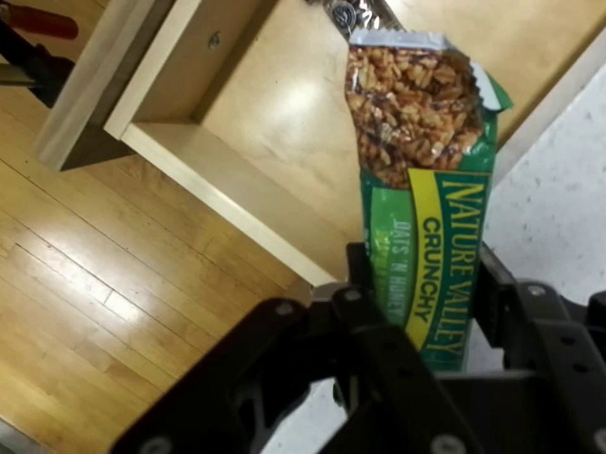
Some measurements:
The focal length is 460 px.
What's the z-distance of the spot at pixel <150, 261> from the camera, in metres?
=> Around 1.211 m
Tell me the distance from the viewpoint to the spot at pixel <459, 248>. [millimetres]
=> Around 136 mm
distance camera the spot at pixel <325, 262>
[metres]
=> Around 0.294 m
